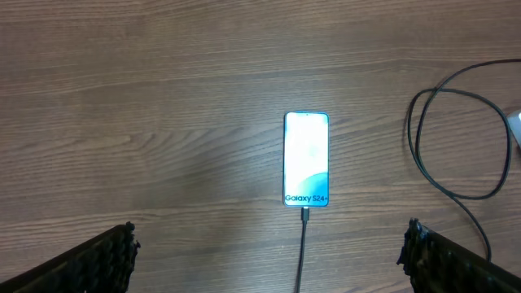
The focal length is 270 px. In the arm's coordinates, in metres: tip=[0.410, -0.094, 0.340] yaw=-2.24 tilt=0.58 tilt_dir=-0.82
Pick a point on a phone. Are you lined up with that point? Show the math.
Phone: pixel (306, 124)
Going straight down, the gripper lands at: (239, 192)
Gap right in the image ≈ 0.110 m
Gap up in the image ≈ 0.114 m
Image right, in the arm's axes = (cos(yaw), sin(yaw)) = (cos(-2.24), sin(-2.24)) = (-0.620, -0.784)
Image up, in the arm's axes = (-sin(yaw), cos(yaw)) = (0.784, -0.620)
Move = gap right · image right + gap up · image up = 0.110 · (-0.620, -0.784) + 0.114 · (0.784, -0.620) = (0.021, -0.157) m
Goal = tip + move = (0.410, -0.094) + (0.021, -0.157) = (0.431, -0.251) m
Distance to move = √(0.021² + (-0.157)²) = 0.158 m
Lined up (within 0.02 m)? 0.158 ≥ 0.02, so no
